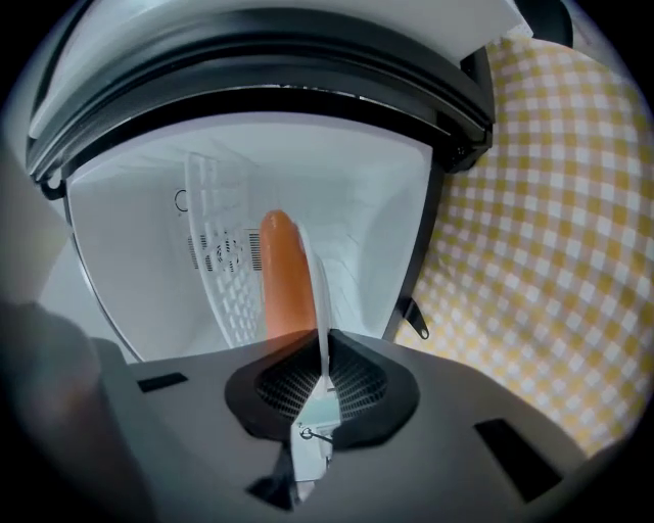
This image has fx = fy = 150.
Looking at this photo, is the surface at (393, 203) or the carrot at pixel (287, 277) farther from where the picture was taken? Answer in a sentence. In this photo, of the surface at (393, 203) and the carrot at pixel (287, 277), the more distant one is the surface at (393, 203).
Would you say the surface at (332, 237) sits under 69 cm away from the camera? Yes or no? yes
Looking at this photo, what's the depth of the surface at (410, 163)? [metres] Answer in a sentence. Seen from the camera, the surface at (410, 163) lies at a depth of 0.108 m.
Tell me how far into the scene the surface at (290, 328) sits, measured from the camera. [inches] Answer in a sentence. The surface at (290, 328) sits 4.1 in from the camera.
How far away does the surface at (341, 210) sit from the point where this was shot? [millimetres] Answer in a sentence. From the lens, the surface at (341, 210) is about 297 mm away.
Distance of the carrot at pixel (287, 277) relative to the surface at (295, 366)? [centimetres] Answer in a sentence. The distance of the surface at (295, 366) from the carrot at pixel (287, 277) is about 5.5 cm.
